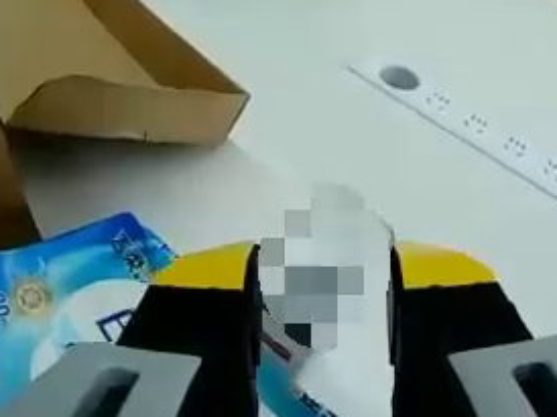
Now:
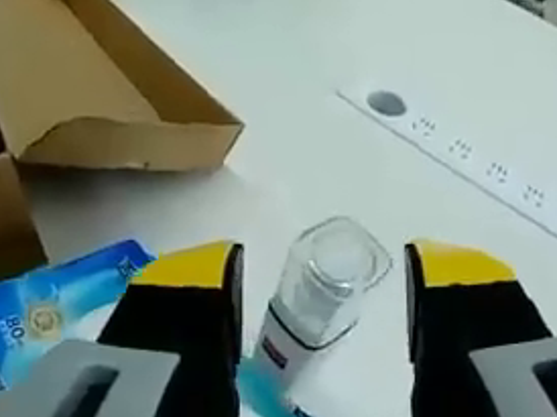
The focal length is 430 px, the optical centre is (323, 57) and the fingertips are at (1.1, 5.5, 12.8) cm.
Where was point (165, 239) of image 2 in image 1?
[165, 213]
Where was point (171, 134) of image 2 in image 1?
[169, 99]
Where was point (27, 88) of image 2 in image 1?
[22, 58]
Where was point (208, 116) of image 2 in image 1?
[210, 85]
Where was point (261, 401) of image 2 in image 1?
[266, 390]
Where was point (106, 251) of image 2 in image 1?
[100, 224]
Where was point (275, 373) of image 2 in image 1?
[281, 361]
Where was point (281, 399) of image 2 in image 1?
[287, 385]
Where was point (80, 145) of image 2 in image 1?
[71, 108]
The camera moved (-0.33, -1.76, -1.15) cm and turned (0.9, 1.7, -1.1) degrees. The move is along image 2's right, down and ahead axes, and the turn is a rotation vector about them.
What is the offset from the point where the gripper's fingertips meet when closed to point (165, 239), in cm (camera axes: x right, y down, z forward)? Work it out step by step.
Same point in image 1: (165, 213)
Lens distortion: too large to triangulate
Estimated depth ~ 23.5 cm
Right of the camera ~ -9.7 cm
Down from the camera ~ 11.2 cm
Offset = (right, down, depth) - fingertips = (-9.7, 11.2, 23.5) - (1.1, 5.5, 12.8) = (-10.8, 5.7, 10.7) cm
Between the fingers? no
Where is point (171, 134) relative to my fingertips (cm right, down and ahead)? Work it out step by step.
Same point in image 1: (169, 99)
Lens distortion: too large to triangulate
Estimated depth ~ 22.2 cm
Right of the camera ~ -8.3 cm
Down from the camera ~ 4.2 cm
Offset = (right, down, depth) - fingertips = (-8.3, 4.2, 22.2) - (1.1, 5.5, 12.8) = (-9.4, -1.3, 9.4) cm
Between the fingers? no
